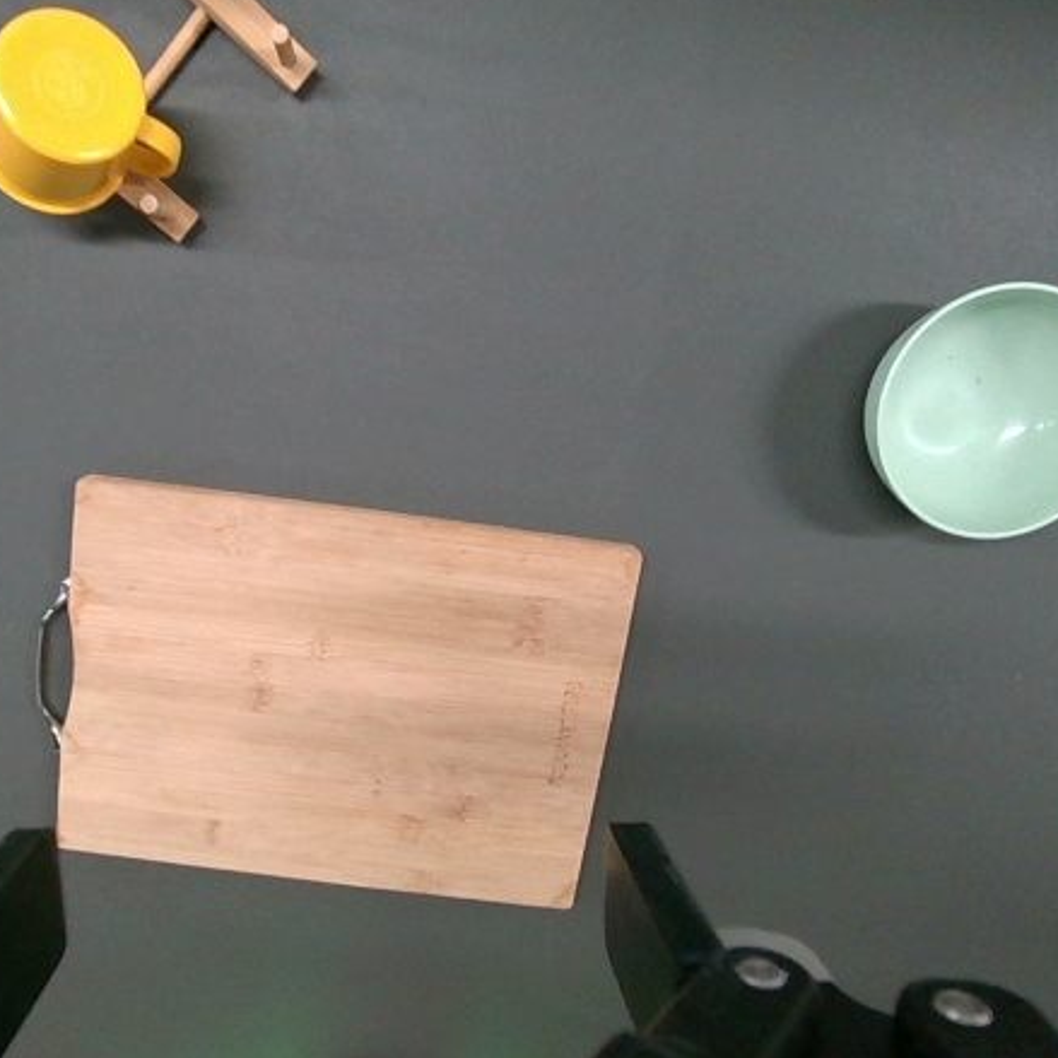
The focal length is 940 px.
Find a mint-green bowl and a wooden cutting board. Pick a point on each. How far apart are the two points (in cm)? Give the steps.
Mint-green bowl: at (998, 408), depth ≈ 52.5 cm
Wooden cutting board: at (341, 692), depth ≈ 56.0 cm
Gap in the image plane ≈ 41.0 cm
Depth gap = 56.0 - 52.5 = 3.5 cm
Total distance = √(gap in the image plane² + depth gap²) = √(41.0² + 3.5²) = 41.1 cm
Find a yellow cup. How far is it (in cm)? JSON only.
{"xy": [61, 109], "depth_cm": 40.5}
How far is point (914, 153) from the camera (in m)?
0.507
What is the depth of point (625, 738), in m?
0.579
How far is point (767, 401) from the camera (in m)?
0.536
